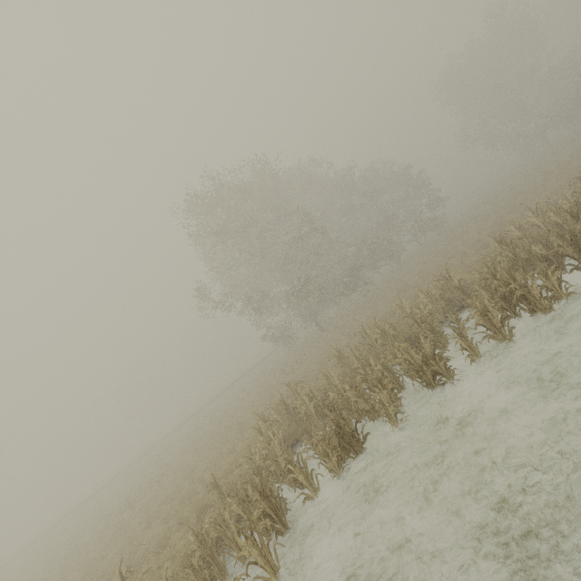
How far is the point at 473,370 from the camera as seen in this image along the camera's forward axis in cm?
854

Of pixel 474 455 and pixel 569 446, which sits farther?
pixel 474 455

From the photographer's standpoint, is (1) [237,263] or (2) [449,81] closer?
(1) [237,263]

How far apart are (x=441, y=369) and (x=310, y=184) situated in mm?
25469

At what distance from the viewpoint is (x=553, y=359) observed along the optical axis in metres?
6.98

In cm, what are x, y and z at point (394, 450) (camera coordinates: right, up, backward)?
(284, -437, -793)

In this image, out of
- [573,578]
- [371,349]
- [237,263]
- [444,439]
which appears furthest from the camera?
[237,263]

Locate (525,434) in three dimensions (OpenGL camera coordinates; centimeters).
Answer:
(476, -292, -589)

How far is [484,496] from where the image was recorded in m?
5.34

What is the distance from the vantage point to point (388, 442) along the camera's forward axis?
835 cm

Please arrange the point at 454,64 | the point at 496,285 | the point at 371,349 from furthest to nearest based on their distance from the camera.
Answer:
the point at 454,64, the point at 371,349, the point at 496,285

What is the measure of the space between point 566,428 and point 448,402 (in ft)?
9.29

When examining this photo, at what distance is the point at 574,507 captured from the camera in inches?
170

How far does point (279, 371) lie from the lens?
24.9 metres

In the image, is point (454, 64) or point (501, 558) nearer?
point (501, 558)

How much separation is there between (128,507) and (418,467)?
18.0 metres

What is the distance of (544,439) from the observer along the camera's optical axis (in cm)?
553

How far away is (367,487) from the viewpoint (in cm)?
739
